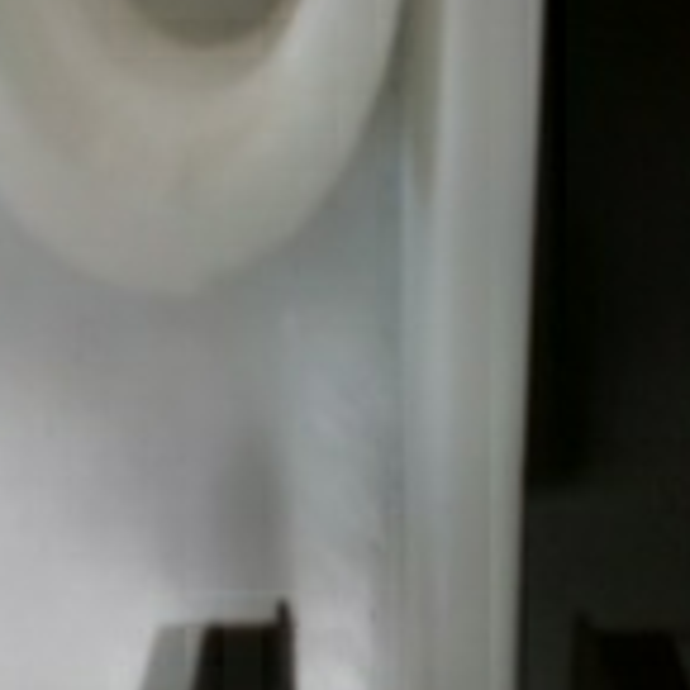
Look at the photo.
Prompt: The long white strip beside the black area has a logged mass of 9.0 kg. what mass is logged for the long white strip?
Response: 9.0 kg

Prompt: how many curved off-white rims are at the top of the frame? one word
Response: One

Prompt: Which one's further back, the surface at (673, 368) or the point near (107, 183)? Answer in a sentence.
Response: For the surface at (673, 368) versus the point near (107, 183), the deeper object is the surface at (673, 368).

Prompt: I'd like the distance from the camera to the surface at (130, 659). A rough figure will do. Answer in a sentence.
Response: Measured from the camera, the surface at (130, 659) is 9 centimetres away.

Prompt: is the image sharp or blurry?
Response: Blurry, low detail

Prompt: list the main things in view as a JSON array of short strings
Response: ["curved off-white rim", "pale smooth surface", "long white raised strip", "black area", "dark gripper tips"]

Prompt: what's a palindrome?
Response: A palindrome is a word or phrase that reads the same forwards and backwards.

